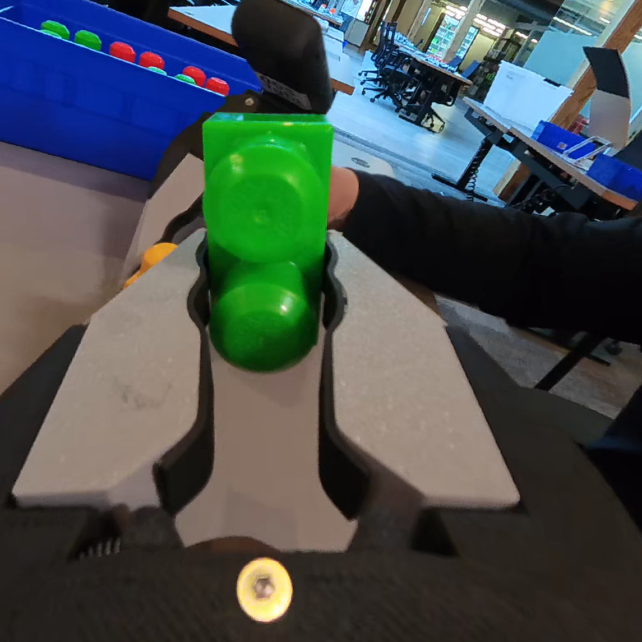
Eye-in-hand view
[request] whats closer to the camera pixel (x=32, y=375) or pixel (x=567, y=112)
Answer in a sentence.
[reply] Pixel (x=32, y=375) is the nearer one.
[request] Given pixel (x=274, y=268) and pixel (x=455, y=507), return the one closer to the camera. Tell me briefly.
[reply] Pixel (x=455, y=507), it seems.
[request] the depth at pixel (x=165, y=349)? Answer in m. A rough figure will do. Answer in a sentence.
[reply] The camera is 0.09 m from pixel (x=165, y=349).
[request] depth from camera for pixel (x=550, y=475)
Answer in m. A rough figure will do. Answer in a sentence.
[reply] I'd estimate 0.07 m.
